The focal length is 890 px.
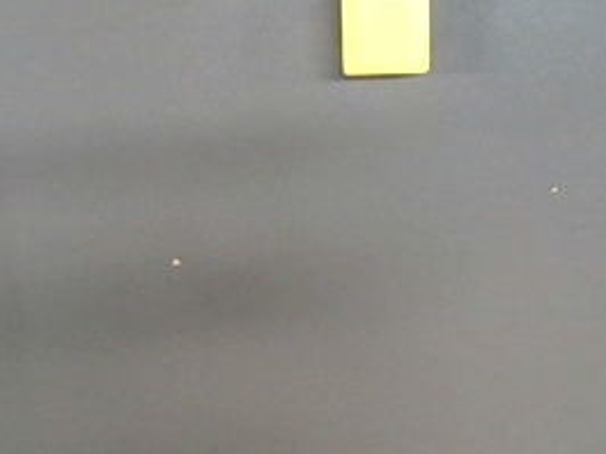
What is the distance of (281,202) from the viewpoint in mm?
570

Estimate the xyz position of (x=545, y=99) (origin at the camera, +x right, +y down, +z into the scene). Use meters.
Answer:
(0.150, -0.079, 0.542)

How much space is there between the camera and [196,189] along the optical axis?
0.573 m

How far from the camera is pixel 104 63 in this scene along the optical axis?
0.562 m

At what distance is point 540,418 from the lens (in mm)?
584

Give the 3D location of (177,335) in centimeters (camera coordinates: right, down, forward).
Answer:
(-8.2, 7.2, 59.5)

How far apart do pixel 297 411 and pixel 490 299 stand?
0.148m

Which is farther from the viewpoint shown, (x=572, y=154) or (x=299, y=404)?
(x=299, y=404)

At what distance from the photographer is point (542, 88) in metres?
0.540

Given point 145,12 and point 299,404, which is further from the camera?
point 299,404

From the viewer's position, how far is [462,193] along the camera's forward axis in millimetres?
558

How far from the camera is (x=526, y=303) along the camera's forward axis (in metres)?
0.569

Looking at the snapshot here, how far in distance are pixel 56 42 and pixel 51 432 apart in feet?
0.864

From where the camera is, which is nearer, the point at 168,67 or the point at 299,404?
the point at 168,67

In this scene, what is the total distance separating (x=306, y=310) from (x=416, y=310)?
0.071 m

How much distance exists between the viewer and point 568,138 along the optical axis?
545 millimetres

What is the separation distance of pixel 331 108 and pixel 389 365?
17.2 cm

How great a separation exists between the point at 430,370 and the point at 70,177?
0.872ft

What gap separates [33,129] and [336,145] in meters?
0.195

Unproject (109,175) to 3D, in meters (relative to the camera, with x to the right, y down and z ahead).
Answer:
(-0.124, -0.034, 0.576)

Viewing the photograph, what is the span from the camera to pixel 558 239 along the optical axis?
559 mm
